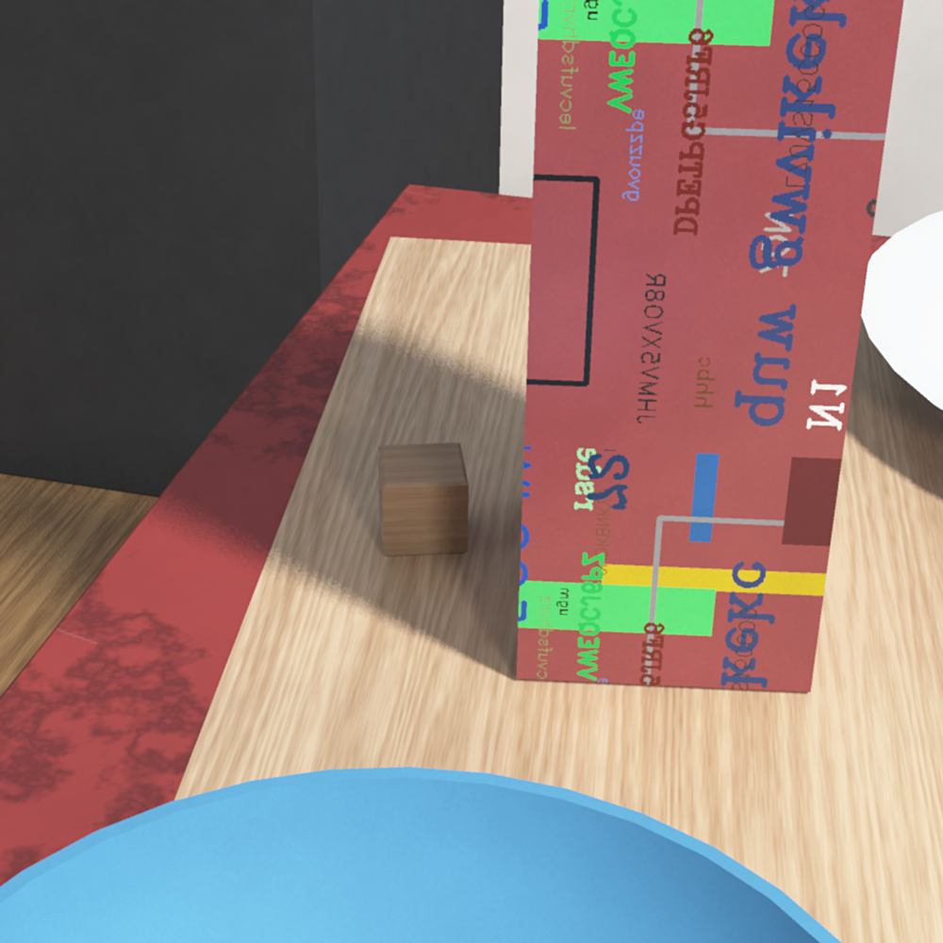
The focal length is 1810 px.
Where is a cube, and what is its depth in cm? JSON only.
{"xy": [422, 499], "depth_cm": 44.9}
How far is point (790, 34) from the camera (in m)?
0.335
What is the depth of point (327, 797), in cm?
32.4
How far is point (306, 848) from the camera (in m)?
0.324
